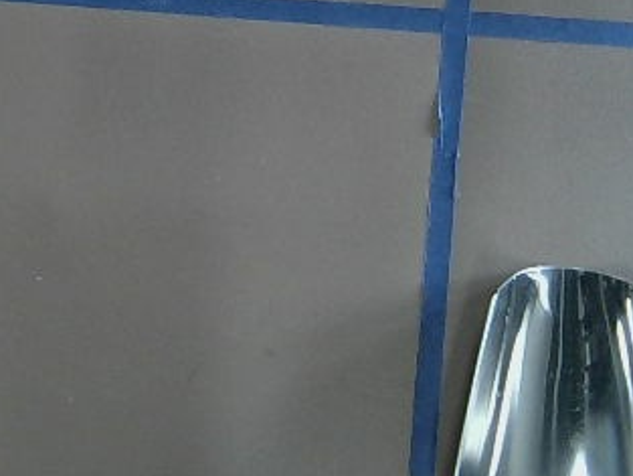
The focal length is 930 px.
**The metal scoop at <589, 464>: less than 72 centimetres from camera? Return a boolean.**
True

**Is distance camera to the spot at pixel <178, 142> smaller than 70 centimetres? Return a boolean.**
True

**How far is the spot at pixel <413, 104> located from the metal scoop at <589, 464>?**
The spot at pixel <413, 104> and the metal scoop at <589, 464> are 14.8 centimetres apart.

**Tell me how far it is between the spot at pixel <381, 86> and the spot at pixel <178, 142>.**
A straight line from the spot at pixel <381, 86> to the spot at pixel <178, 142> would be 8.4 centimetres long.

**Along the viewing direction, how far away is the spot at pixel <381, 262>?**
The camera sees the spot at pixel <381, 262> at a depth of 37.6 centimetres.

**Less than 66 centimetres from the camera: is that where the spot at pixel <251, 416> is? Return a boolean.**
True

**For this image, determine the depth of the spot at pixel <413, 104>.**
The image puts the spot at pixel <413, 104> at a depth of 37.6 centimetres.

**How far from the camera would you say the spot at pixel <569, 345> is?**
The spot at pixel <569, 345> appears at a camera distance of 36.8 centimetres.

